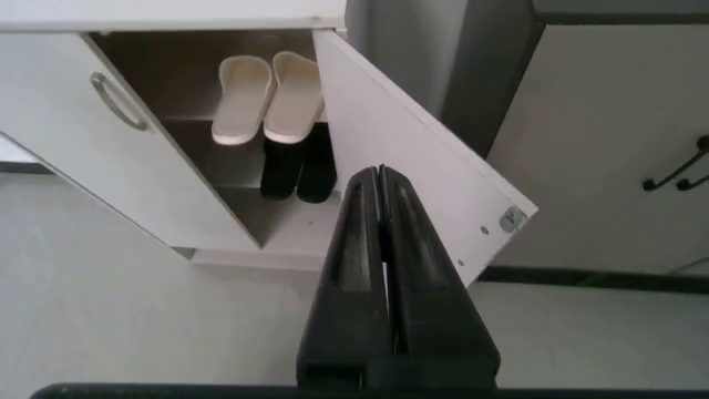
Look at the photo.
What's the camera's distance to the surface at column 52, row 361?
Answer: 1.06 metres.
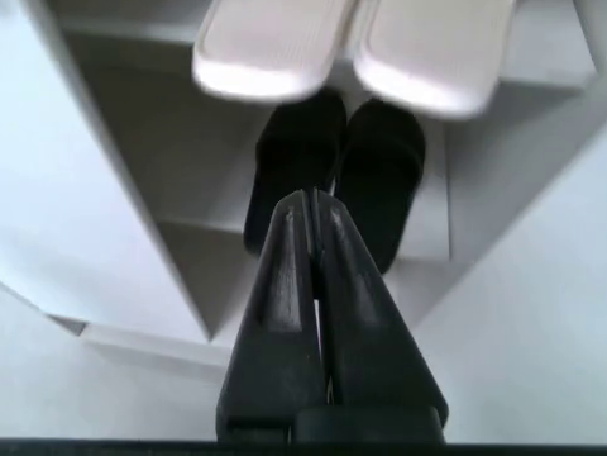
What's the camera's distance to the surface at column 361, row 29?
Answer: 0.23 metres.
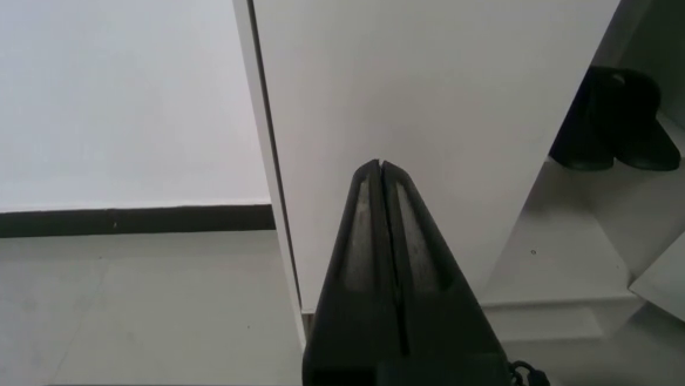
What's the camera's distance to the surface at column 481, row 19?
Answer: 0.28 metres.
